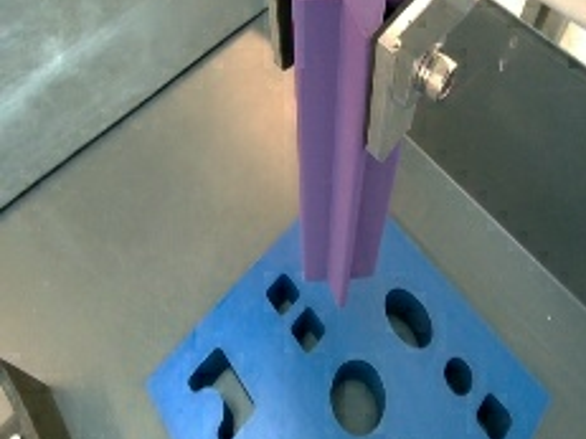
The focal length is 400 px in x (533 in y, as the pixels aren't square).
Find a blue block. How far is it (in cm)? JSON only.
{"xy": [447, 399], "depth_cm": 30.2}
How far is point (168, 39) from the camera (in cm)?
50.8
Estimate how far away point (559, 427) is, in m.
0.339
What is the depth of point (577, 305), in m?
0.386
